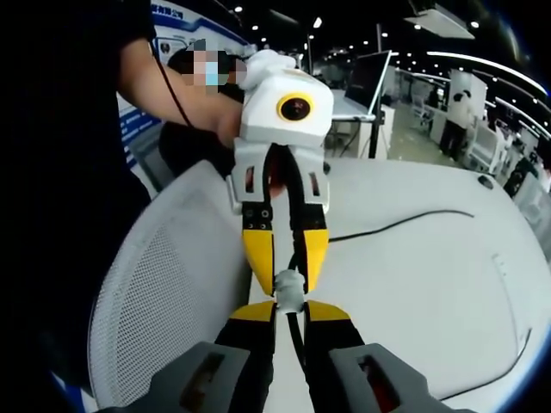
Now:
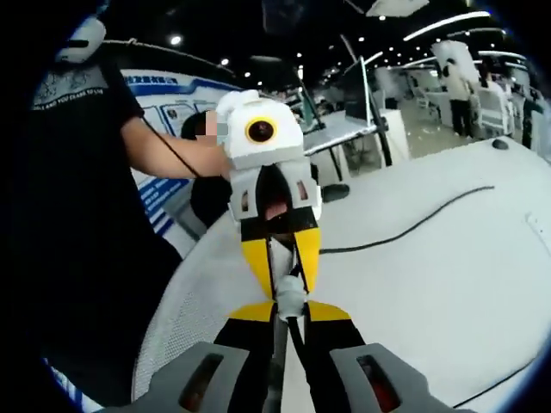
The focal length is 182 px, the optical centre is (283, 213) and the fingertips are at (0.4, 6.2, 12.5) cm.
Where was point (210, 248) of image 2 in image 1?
[178, 200]
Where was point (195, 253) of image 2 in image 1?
[159, 203]
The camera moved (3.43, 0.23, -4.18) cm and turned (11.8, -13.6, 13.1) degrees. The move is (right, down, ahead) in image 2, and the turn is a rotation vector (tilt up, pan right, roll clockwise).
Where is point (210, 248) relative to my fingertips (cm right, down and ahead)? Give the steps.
Match in image 1: (178, 200)
Lens distortion: too large to triangulate
Estimated depth ~ 29.8 cm
Right of the camera ~ -12.8 cm
Down from the camera ~ 6.1 cm
From the fingertips = (right, down, depth) - fingertips = (-12.8, 6.1, 29.8) - (0.4, 6.2, 12.5) = (-13.2, -0.1, 17.3) cm
Is that point where the fingertips would close? no
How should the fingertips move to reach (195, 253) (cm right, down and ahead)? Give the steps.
Match in image 1: (159, 203)
Lens distortion: too large to triangulate
Estimated depth ~ 27.3 cm
Right of the camera ~ -14.7 cm
Down from the camera ~ 6.6 cm
From the fingertips = (right, down, depth) - fingertips = (-14.7, 6.6, 27.3) - (0.4, 6.2, 12.5) = (-15.1, 0.4, 14.8) cm
Is that point where the fingertips would close? no
